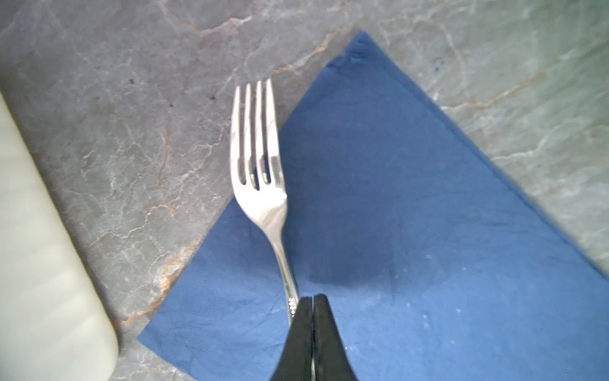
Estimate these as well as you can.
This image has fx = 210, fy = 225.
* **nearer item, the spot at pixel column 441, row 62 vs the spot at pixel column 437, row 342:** the spot at pixel column 441, row 62
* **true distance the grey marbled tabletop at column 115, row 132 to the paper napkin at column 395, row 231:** 14.7 centimeters
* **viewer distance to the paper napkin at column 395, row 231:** 9.5 centimeters
